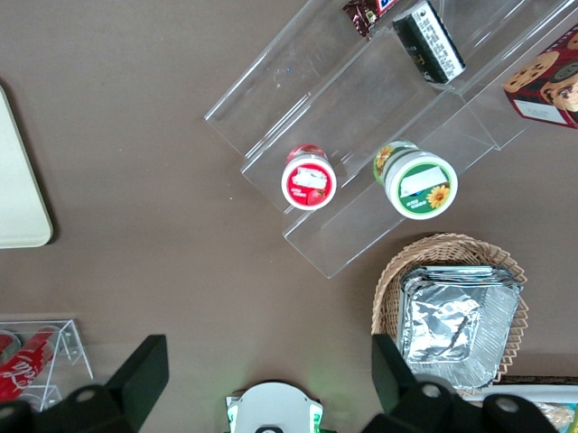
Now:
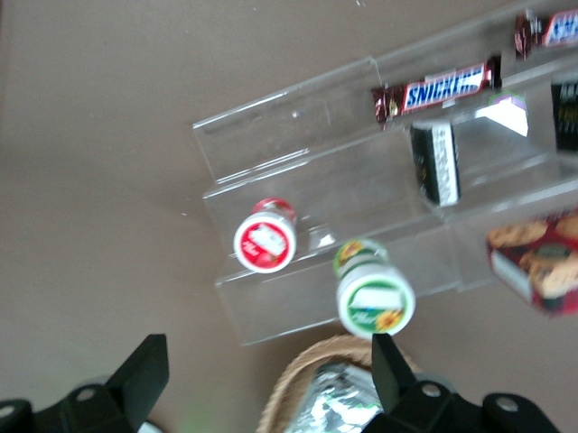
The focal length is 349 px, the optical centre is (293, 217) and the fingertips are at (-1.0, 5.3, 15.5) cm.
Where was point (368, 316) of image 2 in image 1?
[420, 198]
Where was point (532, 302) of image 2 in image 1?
[567, 121]
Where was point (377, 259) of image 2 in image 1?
[409, 150]
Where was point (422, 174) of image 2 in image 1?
[419, 60]
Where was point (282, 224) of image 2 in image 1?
[315, 160]
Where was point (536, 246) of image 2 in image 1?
[553, 71]
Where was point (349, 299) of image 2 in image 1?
[397, 191]
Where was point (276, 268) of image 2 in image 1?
[327, 199]
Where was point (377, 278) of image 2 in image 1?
[413, 163]
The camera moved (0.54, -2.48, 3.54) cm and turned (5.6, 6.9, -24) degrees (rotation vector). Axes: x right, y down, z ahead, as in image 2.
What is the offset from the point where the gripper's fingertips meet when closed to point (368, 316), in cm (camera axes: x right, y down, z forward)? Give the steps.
Match in image 1: (420, 198)
Lens distortion: small
Without the rotation = (420, 198) rotated by (-5.6, -6.9, 24) degrees = (366, 275)
Disparity in y = 275 − 316 = -41 px
Pixels from centre = 275 − 217 = 58 px
Depth = (focal length × move down − pixels from centre × move ahead) ÷ disparity = (349 × (-2.48) − 58 × 3.54) ÷ (-41) = (-865.52 − 205.32) ÷ (-41) = -1070.84 ÷ (-41) = 26.1 cm
Right of the camera = (x − centre x) × depth ÷ focal length = (368 − 293) × 26.1 ÷ 349 = 5.6 cm
Down from the camera = (y − centre y) × depth ÷ focal length = (316 − 217) × 26.1 ÷ 349 = 7.4 cm
From the fingertips = (right, down, depth) − fingertips = (5.6, 7.4, 26.1) − (-1.0, 5.3, 15.5) = (6.6, 2.1, 10.6) cm
Between the fingers? no
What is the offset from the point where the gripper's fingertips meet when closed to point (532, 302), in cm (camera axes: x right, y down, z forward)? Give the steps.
Match in image 1: (567, 121)
Lens distortion: small
Without the rotation = (567, 121) rotated by (-5.6, -6.9, 24) degrees = (511, 262)
Disparity in y = 262 − 302 = -40 px
Pixels from centre = 262 − 217 = 45 px
Depth = (focal length × move down − pixels from centre × move ahead) ÷ disparity = (349 × (-2.48) − 45 × 3.54) ÷ (-40) = (-865.52 − 159.3) ÷ (-40) = -1024.82 ÷ (-40) = 25.6 cm
Right of the camera ≈ 17.8 cm
Down from the camera ≈ 6.3 cm
From the fingertips = (right, down, depth) − fingertips = (17.8, 6.3, 25.6) − (-1.0, 5.3, 15.5) = (18.8, 1.0, 10.1) cm
Between the fingers? no
